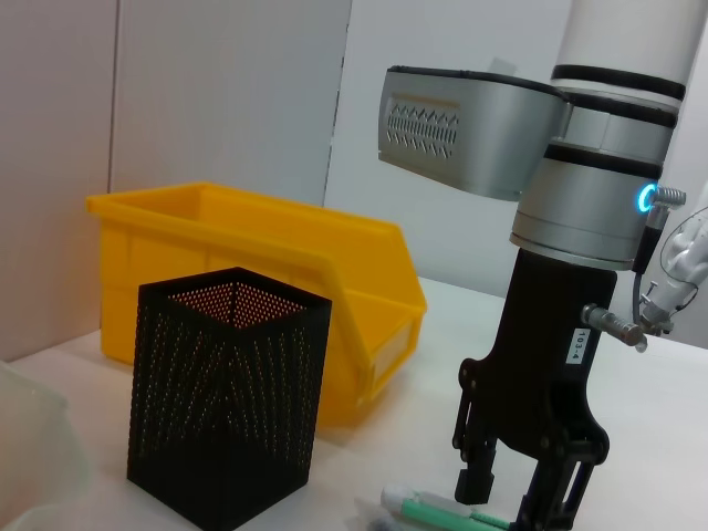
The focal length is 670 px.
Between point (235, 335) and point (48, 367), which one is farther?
point (48, 367)

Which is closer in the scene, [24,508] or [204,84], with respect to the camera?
[24,508]

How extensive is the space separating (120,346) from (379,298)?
19.8 cm

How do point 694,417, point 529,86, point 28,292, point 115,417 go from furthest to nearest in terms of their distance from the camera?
1. point 694,417
2. point 28,292
3. point 115,417
4. point 529,86

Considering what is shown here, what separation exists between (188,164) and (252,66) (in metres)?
0.129

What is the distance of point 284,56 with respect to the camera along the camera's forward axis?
71.4 cm

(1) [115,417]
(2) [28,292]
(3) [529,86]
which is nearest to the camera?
(3) [529,86]

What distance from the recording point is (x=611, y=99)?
0.820 feet

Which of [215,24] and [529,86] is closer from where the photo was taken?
[529,86]

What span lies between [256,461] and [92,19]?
0.327 m

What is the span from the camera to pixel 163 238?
446 millimetres

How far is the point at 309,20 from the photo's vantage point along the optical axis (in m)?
0.744

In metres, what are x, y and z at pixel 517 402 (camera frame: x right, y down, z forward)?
(0.073, 0.058, 0.292)

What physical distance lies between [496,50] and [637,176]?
1.903 feet

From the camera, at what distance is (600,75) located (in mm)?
251

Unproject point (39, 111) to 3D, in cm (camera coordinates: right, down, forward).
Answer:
(-20.2, -10.4, 44.8)

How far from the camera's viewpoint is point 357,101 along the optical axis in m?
0.850

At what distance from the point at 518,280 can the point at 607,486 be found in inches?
8.58

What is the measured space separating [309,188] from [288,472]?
0.524 meters

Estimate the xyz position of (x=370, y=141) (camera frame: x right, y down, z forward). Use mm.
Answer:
(30, -162, 855)

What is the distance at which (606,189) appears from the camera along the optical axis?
0.255 metres

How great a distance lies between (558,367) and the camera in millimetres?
281

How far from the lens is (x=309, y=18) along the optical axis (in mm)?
743
